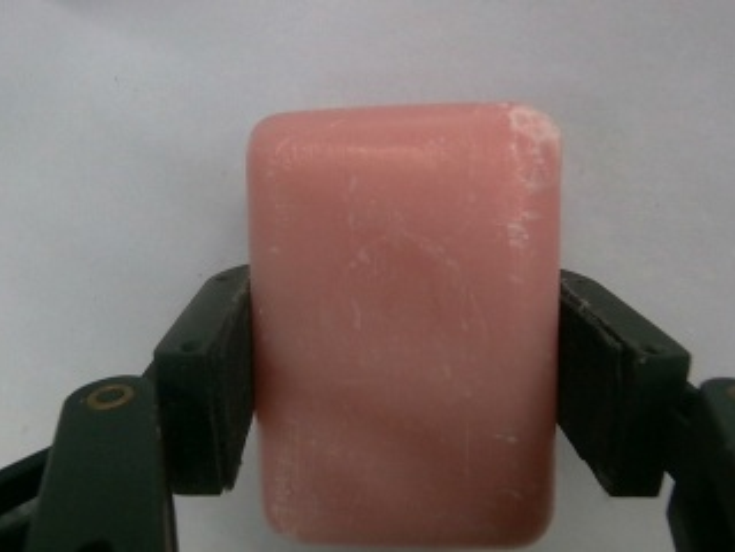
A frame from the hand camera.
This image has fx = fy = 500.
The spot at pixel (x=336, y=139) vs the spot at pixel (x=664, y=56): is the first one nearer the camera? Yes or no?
Yes
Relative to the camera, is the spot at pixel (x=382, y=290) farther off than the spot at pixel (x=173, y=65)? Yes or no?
No
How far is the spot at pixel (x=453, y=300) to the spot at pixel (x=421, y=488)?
30mm
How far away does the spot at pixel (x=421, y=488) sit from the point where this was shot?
77mm
